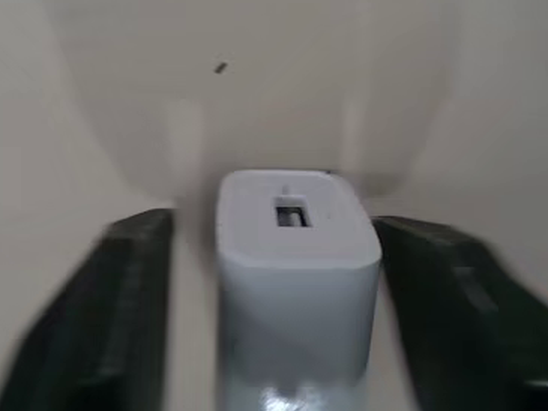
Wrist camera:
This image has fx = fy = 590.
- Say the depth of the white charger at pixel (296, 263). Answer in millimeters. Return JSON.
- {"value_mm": 83}
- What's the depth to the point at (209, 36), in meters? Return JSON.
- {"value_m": 0.103}
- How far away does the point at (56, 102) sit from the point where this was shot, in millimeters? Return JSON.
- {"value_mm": 106}
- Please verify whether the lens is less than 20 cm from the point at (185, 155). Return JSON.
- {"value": true}
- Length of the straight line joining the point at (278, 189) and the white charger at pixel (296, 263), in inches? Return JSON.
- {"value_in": 0.8}
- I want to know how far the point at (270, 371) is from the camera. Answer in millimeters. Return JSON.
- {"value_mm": 88}
